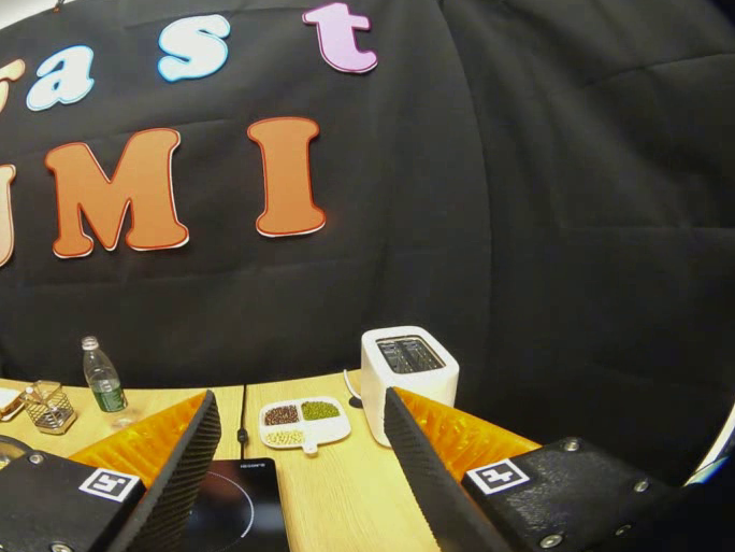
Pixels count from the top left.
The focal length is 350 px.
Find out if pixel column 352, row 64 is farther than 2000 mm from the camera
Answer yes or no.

no

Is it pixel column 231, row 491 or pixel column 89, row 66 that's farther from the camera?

pixel column 89, row 66

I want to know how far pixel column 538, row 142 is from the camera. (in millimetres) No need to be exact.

approximately 767 mm

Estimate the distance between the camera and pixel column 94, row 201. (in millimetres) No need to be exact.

approximately 597 mm

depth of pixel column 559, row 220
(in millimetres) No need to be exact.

approximately 771 mm

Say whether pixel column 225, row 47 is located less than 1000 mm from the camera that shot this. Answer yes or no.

yes

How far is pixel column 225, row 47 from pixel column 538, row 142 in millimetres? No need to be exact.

approximately 866 mm

